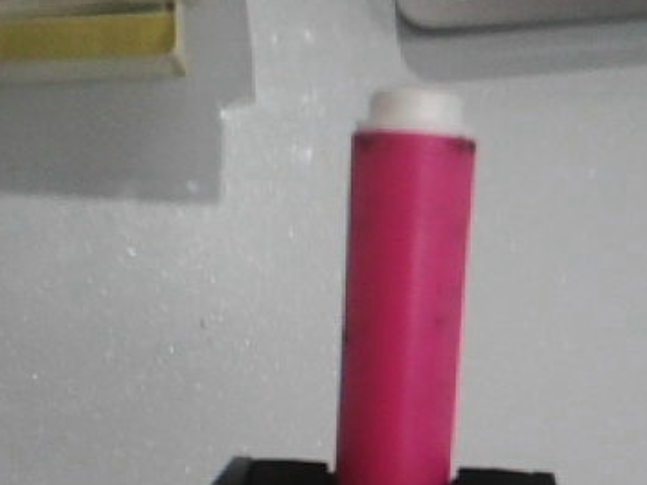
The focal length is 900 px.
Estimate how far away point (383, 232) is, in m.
0.100
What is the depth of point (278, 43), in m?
0.266
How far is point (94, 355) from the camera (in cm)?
24.5
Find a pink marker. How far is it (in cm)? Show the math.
Pixel: (410, 151)
Edges: (339, 447), (449, 453)
Apparent size = sqrt((449 - 339)^2 + (453 - 447)^2) = 110 px
Actual size: about 1.3 cm
Distance = focal length * actual size / apparent size = 900 * 1.3 / 110 = 10.6 cm
